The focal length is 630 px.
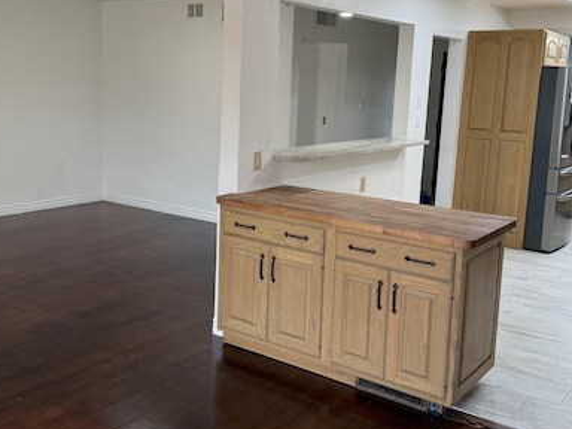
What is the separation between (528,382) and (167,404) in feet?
6.30

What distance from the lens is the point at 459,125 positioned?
649 cm

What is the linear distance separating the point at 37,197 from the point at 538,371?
574 cm

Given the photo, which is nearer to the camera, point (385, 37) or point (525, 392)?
point (525, 392)

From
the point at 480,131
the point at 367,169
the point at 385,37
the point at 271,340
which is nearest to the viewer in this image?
the point at 271,340

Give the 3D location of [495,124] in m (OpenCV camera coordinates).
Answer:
(2.06, -0.89, 6.29)

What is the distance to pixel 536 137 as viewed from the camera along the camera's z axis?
6091 mm

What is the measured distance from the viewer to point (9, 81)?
6.73m

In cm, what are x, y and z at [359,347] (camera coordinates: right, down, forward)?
(37, 67, 326)

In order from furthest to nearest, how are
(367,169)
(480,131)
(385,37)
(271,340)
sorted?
(385,37), (480,131), (367,169), (271,340)

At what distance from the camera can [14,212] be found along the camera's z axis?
7.03m

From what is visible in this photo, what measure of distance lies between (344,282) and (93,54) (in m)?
5.56

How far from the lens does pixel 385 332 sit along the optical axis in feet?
10.4

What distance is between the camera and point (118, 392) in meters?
3.21

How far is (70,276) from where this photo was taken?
4.99 meters

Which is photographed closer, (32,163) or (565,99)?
(565,99)

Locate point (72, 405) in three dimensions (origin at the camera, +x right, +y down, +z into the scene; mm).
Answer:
(-1034, 922, 3062)

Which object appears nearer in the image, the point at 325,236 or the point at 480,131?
the point at 325,236

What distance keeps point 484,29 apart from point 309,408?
16.5 ft

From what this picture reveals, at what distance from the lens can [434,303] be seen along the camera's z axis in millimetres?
2976

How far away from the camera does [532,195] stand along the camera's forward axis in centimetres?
619

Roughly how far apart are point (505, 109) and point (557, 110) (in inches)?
18.9

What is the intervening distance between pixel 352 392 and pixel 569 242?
14.3 feet
